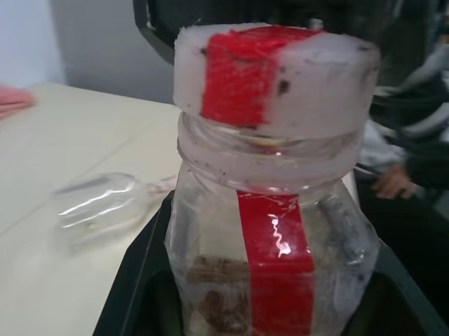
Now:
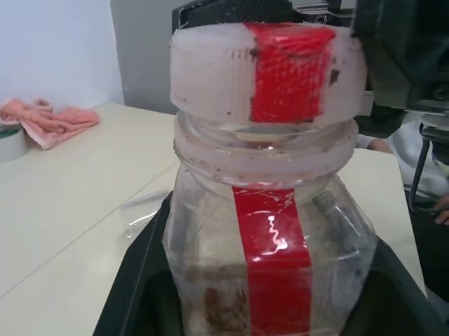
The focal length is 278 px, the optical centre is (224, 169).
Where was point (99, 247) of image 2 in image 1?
[31, 239]
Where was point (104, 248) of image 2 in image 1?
[36, 239]
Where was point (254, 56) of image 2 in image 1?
moved
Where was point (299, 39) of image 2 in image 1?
moved
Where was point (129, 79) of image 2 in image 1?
[70, 57]
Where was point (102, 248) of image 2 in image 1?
[33, 240]
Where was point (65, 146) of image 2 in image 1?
out of view
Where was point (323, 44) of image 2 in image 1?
moved
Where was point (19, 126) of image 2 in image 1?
out of view
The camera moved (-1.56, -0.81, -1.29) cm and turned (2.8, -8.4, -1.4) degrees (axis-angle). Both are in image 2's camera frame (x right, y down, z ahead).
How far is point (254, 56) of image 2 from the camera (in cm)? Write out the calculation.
In image 1: it moved, so can't triangulate
Depth by eye ≈ 6.3 cm
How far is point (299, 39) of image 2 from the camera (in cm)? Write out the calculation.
In image 1: it moved, so can't triangulate
Depth by eye ≈ 6.2 cm
